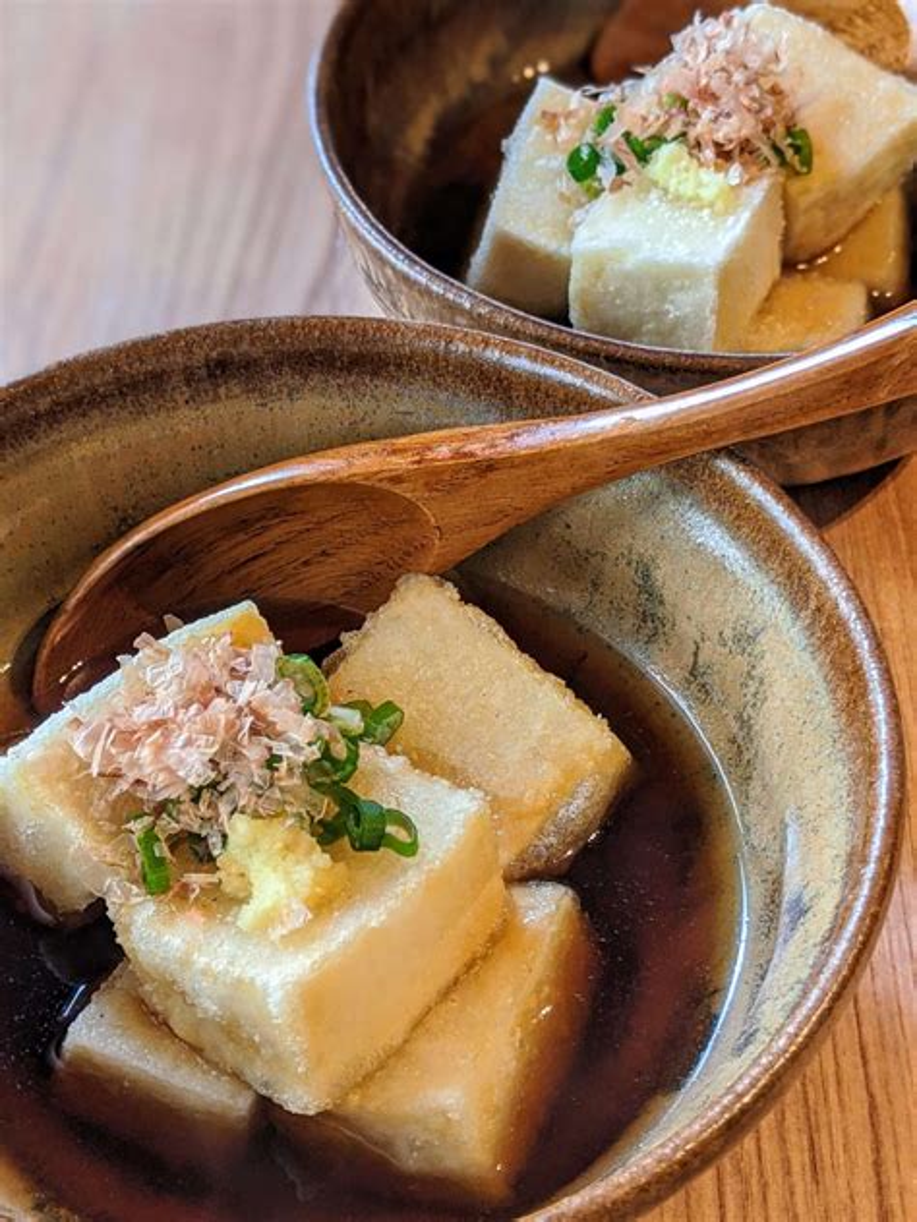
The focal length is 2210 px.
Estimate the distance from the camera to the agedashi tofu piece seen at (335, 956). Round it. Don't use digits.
Twelve inches
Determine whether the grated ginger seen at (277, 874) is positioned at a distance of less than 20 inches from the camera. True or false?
True
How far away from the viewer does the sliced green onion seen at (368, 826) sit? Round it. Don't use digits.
Twelve inches
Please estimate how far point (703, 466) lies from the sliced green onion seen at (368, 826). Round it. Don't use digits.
Three inches
